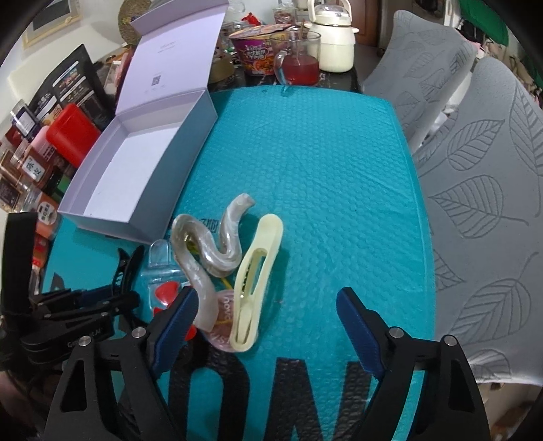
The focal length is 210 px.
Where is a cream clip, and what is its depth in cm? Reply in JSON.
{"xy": [249, 291], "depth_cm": 14.9}
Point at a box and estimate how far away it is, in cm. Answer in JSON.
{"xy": [125, 189], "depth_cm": 26.4}
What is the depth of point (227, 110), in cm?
29.3
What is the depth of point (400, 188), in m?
0.192
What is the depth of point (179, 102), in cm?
26.6
